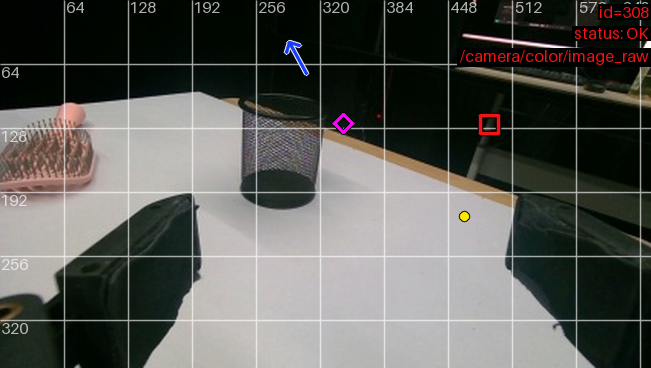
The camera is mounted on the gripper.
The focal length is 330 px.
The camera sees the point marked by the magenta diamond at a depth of 1730 mm.
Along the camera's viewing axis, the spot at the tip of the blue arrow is 1429 mm out.
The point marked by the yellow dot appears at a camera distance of 377 mm.
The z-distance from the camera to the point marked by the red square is 1526 mm.
